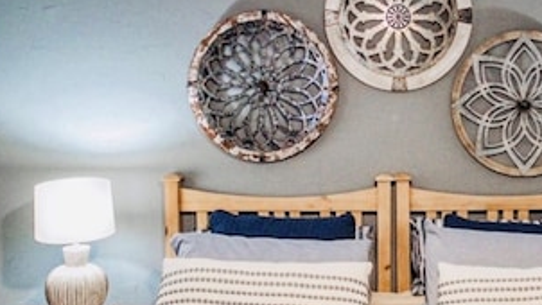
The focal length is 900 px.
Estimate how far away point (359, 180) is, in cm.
433.6
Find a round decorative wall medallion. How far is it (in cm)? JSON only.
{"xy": [397, 15], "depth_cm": 428.1}
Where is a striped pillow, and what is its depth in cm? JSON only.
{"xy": [259, 295], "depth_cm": 350.8}
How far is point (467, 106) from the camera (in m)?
4.306
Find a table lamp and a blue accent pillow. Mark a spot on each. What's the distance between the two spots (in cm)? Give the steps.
Table lamp: at (74, 234), depth ~ 381.9 cm
Blue accent pillow: at (284, 225), depth ~ 405.3 cm
Gap across the image ~ 86.8 cm
Depth gap = 405.3 - 381.9 = 23.4 cm
Straight-line distance = sqrt(gap across the image**2 + depth gap**2) = sqrt(86.8**2 + 23.4**2) = 89.9 cm
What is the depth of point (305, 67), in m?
4.281
